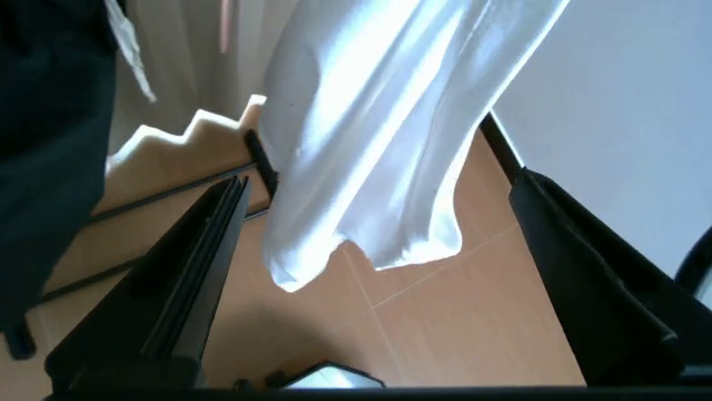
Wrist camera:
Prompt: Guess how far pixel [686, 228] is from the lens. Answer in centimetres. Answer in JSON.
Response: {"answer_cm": 106.9}

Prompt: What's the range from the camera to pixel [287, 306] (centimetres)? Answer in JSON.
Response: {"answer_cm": 116.6}

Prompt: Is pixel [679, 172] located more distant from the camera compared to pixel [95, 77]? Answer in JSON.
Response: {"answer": true}

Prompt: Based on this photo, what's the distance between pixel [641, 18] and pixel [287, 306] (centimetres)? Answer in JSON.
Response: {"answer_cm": 132.4}

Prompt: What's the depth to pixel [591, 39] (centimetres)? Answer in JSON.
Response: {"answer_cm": 112.5}

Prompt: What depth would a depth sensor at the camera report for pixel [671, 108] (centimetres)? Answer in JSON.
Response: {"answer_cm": 101.0}

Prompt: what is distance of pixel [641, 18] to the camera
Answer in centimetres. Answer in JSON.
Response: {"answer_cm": 100.1}

